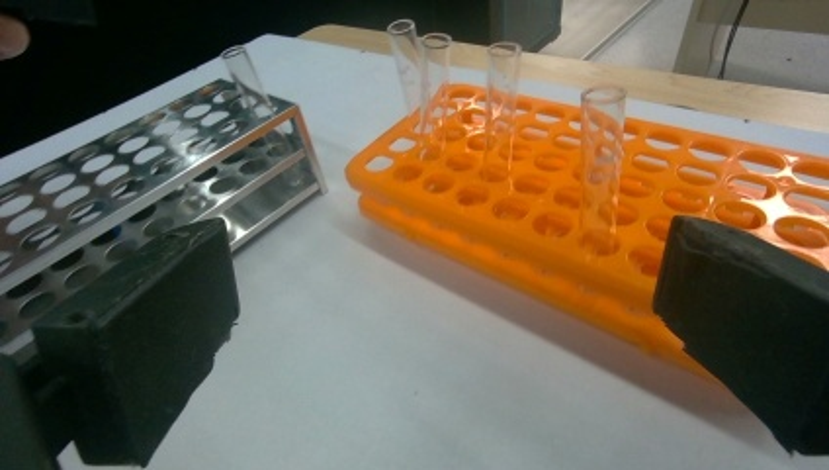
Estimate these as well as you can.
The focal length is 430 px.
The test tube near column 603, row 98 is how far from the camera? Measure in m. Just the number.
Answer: 0.152
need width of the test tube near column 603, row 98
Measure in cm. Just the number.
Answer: 1.4
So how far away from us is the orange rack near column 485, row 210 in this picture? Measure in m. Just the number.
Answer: 0.215
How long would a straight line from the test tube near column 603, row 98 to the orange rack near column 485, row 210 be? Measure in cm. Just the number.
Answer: 7.9
